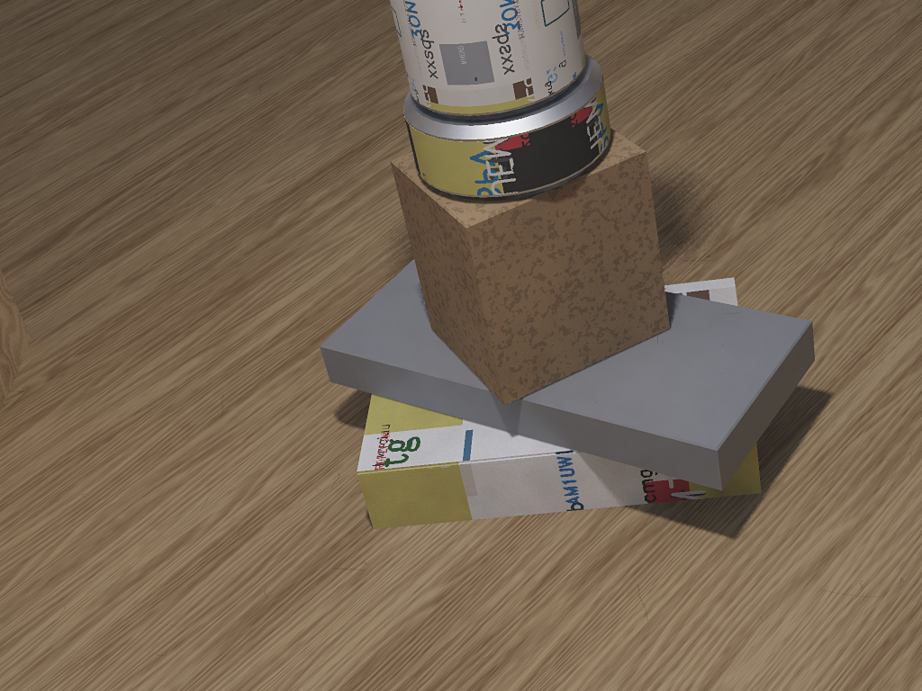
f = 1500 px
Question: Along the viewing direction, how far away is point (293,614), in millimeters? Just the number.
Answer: 662

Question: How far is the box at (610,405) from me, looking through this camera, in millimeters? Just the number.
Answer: 645

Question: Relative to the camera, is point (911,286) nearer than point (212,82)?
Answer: yes

